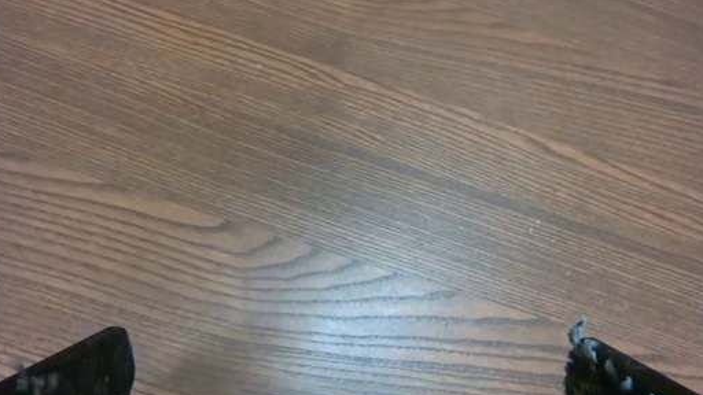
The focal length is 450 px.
Input: How far from the camera would you say the spot at pixel [630, 194] is (cm)? Roughly is fine. Digits only.
Output: 40
Input: Not the pixel distance, the real one: how far is the spot at pixel [319, 45] from the spot at pixel [702, 99] (cm)? Roughly is fine. Digits only.
Output: 40
Input: Report the depth value at the spot at pixel [398, 22]. [cm] Roughly is fine. Digits only.
Output: 43
Input: Give me the depth of the spot at pixel [272, 287]. [cm] Roughly is fine. Digits only.
Output: 32
Input: Estimate depth: the spot at pixel [319, 45]. [cm] Roughly is fine. Digits only.
Output: 40
Input: Give the 3D distance separating the spot at pixel [272, 287] and the spot at pixel [630, 194]. [cm] Roughly is fine. Digits only.
Output: 33
Input: Seen from the camera, which is farther off, the spot at pixel [191, 269] or the spot at pixel [702, 99]?
Output: spot at pixel [702, 99]
Input: Please compute the straight-line distance between the spot at pixel [398, 22] and the spot at pixel [191, 269]. [cm] Roughly is fine. Digits only.
Output: 29
